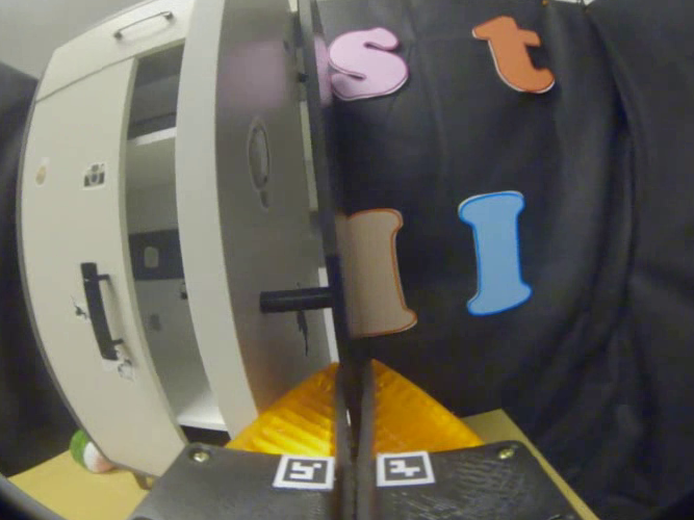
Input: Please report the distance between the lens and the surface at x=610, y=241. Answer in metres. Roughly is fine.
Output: 0.60 m
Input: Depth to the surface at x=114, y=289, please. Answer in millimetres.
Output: 331 mm
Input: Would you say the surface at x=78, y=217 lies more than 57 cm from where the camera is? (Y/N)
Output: N
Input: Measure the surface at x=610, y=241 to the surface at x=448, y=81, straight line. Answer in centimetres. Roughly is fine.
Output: 56 cm
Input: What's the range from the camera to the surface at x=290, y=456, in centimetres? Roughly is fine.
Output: 7 cm
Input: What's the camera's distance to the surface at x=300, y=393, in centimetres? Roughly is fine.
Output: 12 cm
